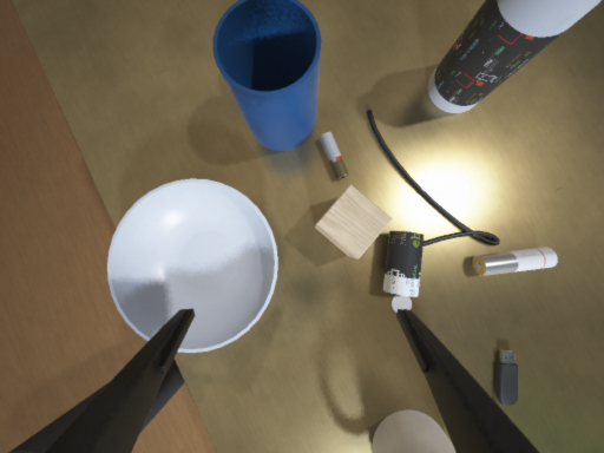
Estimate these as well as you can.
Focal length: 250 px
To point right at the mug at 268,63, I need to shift 3 centimeters to the left and 14 centimeters up.
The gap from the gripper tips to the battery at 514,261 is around 24 centimeters.
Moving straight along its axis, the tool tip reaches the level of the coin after 10 centimeters.
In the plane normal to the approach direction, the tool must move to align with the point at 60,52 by 28 centimeters to the left and 16 centimeters up.
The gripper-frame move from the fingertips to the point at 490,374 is 20 centimeters to the right, 15 centimeters down and 7 centimeters forward.
